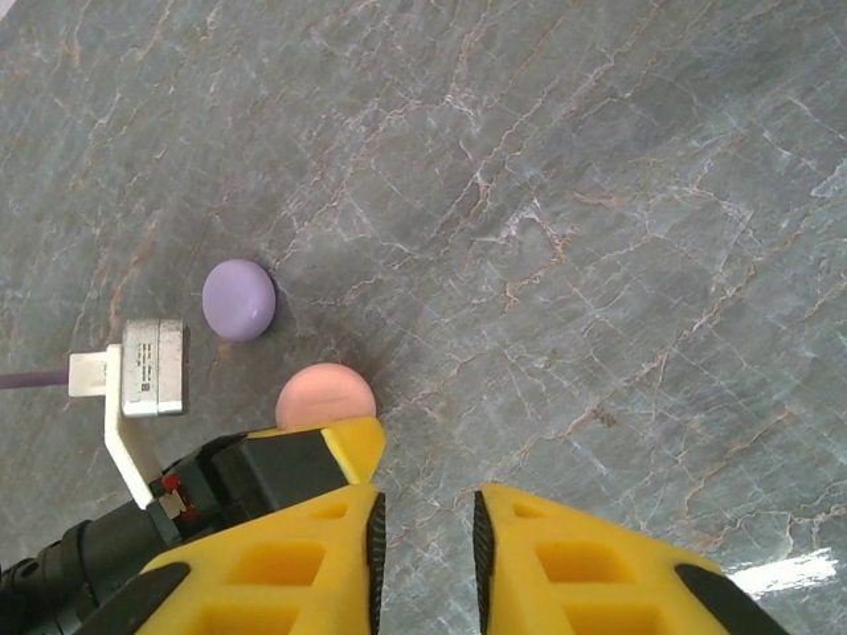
Looking at the image, does the lilac round case at (240, 299) sit to the right of the end effector? Answer: no
Forward distance along the gripper's pointing direction, fingertips to the lilac round case at (240, 299)? Answer: 8.1 inches
